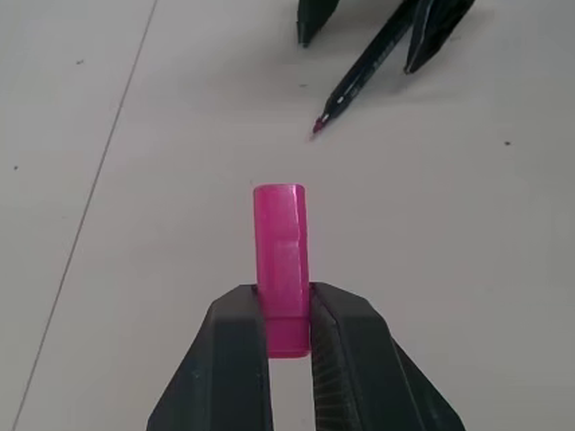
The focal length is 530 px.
As seen in the photo, which lies farther from the camera: the cap @ 280,259 or the surface at 419,408?
The cap @ 280,259.

9 in — is the surface at 265,285 closer than that to the camera? Reply YES or NO.
YES.

If I'm looking through this camera, how far away is the surface at 249,361?
2.7 in.

Seen from the camera, which is farther off, the surface at 285,206 or the surface at 120,163?
The surface at 120,163.

How far back from the lens is the surface at 312,122?
11.2 in.

